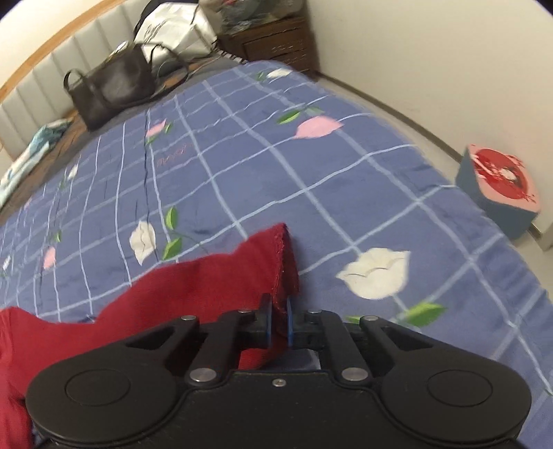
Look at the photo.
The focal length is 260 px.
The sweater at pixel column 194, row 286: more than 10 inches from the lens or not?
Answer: No
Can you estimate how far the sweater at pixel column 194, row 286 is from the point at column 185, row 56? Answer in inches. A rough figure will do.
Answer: 34 inches
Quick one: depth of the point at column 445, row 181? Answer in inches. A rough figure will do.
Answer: 8 inches
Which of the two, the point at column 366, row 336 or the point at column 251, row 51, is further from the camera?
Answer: The point at column 251, row 51
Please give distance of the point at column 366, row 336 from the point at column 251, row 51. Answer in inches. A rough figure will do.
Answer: 60 inches
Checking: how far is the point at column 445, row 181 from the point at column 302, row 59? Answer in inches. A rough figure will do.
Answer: 61 inches
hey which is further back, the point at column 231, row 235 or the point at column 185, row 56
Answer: The point at column 185, row 56
